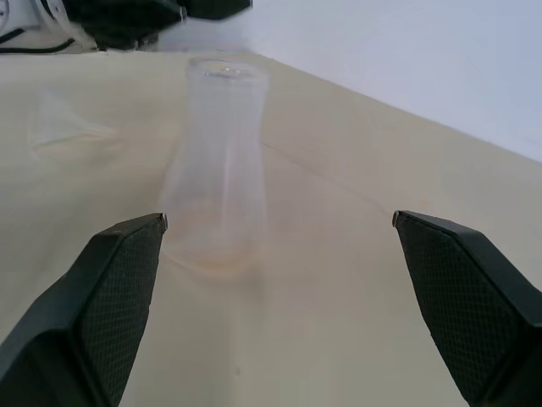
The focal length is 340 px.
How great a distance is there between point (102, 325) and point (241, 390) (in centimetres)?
12.8

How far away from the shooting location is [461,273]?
0.228 feet

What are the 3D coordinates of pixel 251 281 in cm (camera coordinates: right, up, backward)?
(-1.0, -5.3, -22.6)

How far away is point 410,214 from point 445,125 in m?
0.569

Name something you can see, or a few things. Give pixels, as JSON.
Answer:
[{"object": "funnel", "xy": [58, 128]}]

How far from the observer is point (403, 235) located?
3.89 inches

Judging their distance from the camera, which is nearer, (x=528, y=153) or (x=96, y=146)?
(x=96, y=146)

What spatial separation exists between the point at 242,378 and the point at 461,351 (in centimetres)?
13.0

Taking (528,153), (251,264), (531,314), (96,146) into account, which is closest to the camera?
(531,314)

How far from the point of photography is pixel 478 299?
0.213 ft

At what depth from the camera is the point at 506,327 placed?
5.8cm

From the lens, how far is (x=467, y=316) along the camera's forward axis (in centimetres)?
6.8

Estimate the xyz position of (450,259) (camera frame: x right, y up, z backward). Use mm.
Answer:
(40, -13, -73)

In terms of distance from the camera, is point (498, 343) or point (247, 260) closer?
point (498, 343)

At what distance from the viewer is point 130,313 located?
7.5cm

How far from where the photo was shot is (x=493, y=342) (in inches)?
2.41

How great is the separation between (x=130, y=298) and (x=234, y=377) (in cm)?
11.9

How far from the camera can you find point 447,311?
7.4 centimetres
